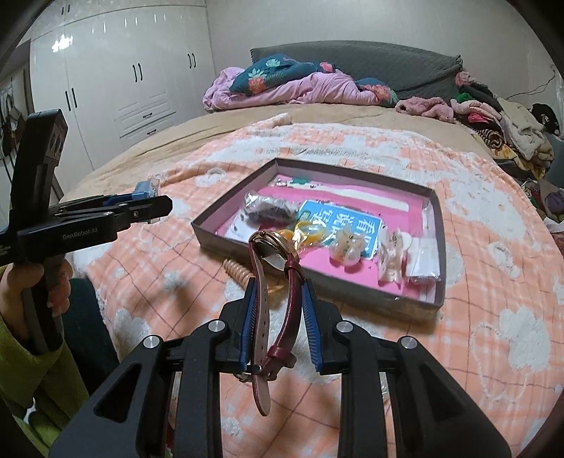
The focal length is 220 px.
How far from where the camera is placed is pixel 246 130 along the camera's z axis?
0.723 metres

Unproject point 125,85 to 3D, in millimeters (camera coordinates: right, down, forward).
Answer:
(-1549, -1462, 1363)

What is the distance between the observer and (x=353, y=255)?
224 millimetres

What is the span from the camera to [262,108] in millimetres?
1308

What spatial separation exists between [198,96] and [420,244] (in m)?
2.939

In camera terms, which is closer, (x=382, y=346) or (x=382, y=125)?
(x=382, y=346)

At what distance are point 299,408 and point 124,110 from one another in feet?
8.185

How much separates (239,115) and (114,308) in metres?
1.260

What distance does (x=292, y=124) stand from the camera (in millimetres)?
815

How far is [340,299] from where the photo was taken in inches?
8.14

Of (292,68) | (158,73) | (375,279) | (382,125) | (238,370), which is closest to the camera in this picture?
(238,370)

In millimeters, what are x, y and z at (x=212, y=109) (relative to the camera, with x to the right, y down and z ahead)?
(-559, -1005, 1506)

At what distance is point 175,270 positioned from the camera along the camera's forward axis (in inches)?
10.32

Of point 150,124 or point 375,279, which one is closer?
point 375,279

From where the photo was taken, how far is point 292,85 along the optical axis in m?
1.284

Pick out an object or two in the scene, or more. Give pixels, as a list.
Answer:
- wardrobe (116, 70)

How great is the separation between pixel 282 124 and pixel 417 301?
31.76 inches

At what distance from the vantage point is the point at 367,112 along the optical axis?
101.2 centimetres
